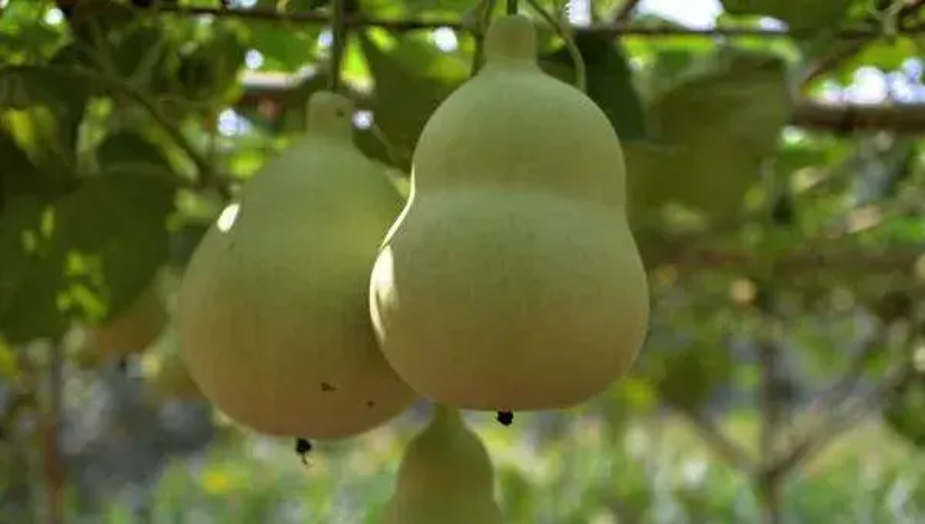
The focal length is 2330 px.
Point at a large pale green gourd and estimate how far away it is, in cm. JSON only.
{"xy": [512, 244], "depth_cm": 129.6}
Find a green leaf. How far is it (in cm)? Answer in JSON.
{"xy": [124, 216], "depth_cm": 199.1}
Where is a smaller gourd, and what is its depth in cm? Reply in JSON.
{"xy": [296, 292], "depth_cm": 140.2}
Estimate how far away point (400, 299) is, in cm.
130.5
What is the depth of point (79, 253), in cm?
200.5
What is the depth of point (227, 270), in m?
1.431
